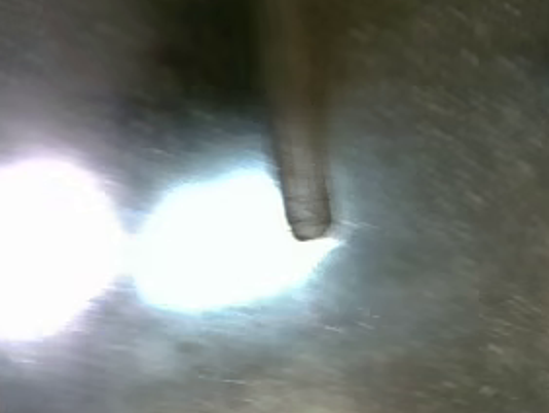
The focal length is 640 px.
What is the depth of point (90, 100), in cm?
18.6
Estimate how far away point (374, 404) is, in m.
0.23
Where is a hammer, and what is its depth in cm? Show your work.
Location: (292, 110)
Endpoints: (258, 40), (306, 32)
Size in pixels = sqrt((306 - 258)^2 + (40 - 32)^2) = 49 px
Actual size ≈ 1.4 cm
Depth = focal length * actual size / size in pixels = 640 * 1.4 / 49 = 18.3 cm
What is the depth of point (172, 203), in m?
0.20
